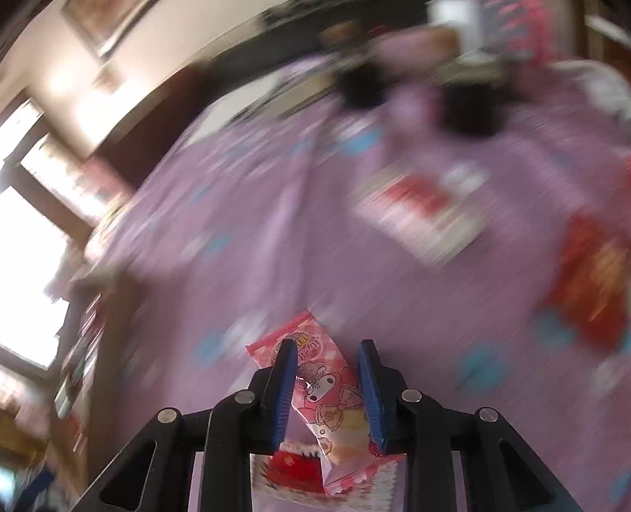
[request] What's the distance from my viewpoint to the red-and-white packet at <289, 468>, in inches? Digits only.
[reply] 4.0
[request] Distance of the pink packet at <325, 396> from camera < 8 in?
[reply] yes
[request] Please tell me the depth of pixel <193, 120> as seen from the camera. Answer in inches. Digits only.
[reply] 52.7
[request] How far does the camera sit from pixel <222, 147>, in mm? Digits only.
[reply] 344
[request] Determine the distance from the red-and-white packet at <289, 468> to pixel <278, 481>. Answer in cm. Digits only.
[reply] 1.1
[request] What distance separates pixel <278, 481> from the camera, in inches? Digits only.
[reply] 3.9
